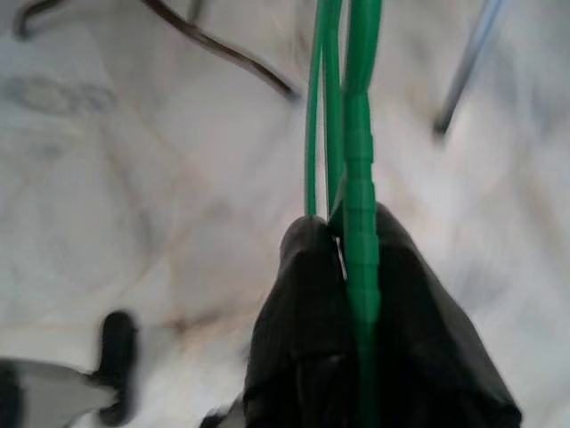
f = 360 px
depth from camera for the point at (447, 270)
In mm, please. 635 mm
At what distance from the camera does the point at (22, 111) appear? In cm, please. 81.4 cm
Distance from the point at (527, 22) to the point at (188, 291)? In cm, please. 88.8 cm
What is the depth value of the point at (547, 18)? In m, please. 0.771 m
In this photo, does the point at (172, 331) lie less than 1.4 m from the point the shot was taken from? yes
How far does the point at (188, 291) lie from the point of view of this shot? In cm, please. 64.7 cm
